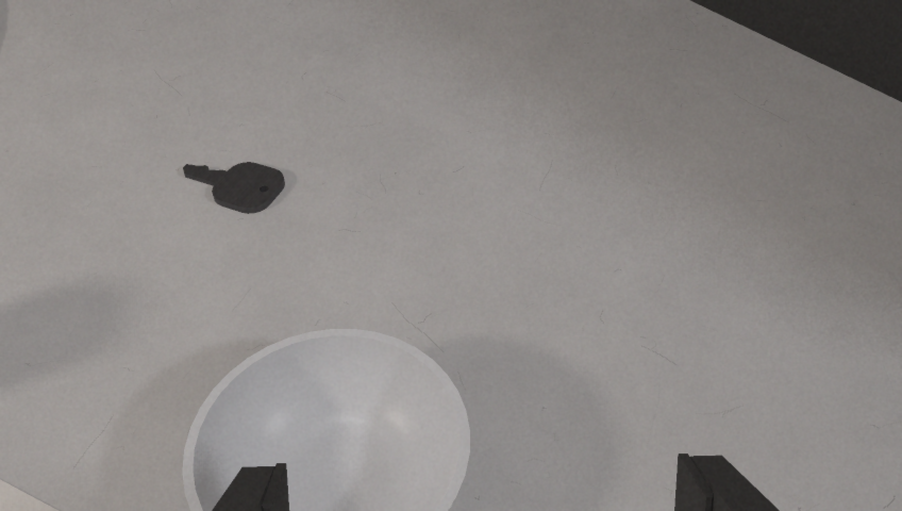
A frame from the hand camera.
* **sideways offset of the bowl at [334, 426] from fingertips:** 1.6 inches left
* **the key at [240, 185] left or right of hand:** left
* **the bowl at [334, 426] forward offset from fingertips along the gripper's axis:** 4.9 inches
